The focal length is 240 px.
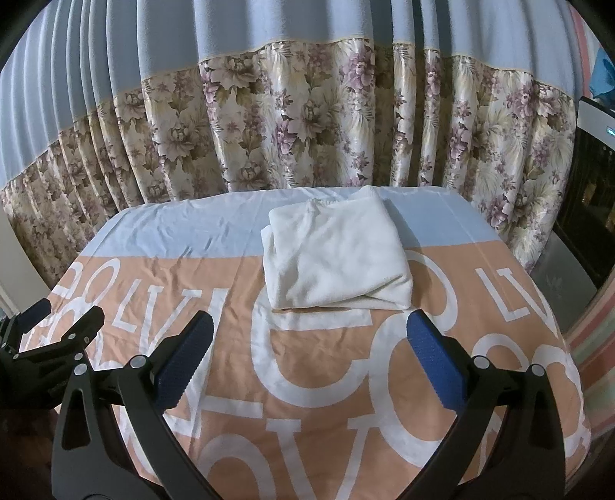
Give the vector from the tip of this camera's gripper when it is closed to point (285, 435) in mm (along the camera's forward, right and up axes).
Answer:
(43, -22, -143)

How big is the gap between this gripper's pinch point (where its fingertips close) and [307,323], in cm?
16.4

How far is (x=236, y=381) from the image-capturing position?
223mm

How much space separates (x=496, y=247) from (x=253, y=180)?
0.759 m

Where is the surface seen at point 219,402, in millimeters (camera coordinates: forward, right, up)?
(199, -94, -165)

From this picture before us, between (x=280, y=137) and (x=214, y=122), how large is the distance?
0.223 meters

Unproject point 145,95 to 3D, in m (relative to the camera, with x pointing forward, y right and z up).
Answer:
(0.498, -0.511, 0.474)

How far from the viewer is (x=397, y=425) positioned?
0.565 feet

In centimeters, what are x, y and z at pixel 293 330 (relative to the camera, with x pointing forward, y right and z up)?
(27.7, -1.8, -10.2)

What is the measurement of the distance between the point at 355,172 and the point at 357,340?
543 mm

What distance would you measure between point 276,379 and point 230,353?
0.068 m

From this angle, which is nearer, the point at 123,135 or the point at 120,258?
the point at 120,258

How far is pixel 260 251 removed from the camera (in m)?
0.395

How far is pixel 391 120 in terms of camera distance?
0.637 meters

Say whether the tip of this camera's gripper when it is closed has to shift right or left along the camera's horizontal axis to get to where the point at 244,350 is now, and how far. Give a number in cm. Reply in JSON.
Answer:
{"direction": "left", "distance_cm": 7.5}

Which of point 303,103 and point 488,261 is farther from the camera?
point 303,103

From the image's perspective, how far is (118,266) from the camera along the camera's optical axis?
38.9 cm

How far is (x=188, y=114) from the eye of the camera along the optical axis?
0.647m

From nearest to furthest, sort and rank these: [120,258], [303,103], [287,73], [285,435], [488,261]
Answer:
[285,435] < [488,261] < [120,258] < [287,73] < [303,103]

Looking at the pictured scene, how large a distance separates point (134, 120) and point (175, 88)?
0.208m

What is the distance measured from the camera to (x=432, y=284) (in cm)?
31.0

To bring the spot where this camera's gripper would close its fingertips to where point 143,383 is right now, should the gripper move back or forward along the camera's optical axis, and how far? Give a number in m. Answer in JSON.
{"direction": "back", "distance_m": 0.079}

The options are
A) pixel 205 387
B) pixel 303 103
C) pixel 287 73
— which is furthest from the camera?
pixel 303 103

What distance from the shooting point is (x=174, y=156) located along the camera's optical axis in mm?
661

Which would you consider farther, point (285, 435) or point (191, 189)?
point (191, 189)

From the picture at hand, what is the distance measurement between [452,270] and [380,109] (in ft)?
1.787

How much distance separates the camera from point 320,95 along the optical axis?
61.7cm
